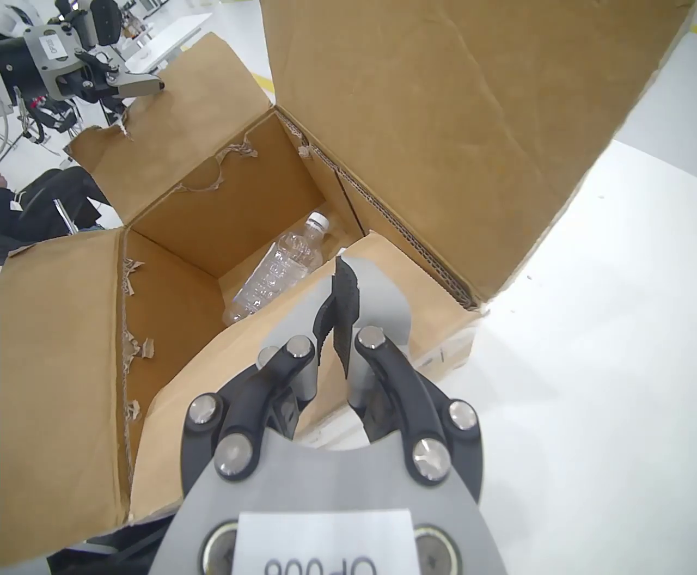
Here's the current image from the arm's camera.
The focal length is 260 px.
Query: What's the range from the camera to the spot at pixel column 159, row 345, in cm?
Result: 24.3 cm
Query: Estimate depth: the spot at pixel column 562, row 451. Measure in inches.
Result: 7.7 in
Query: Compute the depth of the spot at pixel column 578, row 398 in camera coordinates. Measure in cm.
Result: 20.4 cm
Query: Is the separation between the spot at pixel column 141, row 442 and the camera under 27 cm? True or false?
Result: true
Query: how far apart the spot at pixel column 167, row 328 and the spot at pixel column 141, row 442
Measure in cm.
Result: 11.3 cm
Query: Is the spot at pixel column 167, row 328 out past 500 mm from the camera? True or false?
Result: false
